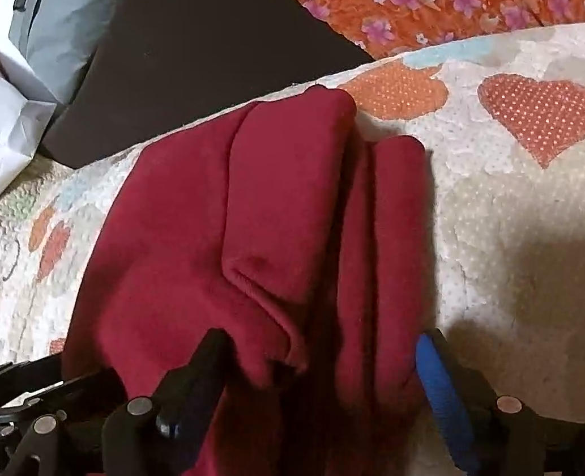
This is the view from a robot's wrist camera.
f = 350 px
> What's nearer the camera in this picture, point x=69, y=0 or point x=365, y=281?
point x=365, y=281
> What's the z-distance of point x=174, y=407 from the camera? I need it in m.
0.074 m
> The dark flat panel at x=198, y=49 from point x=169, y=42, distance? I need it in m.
0.043 m
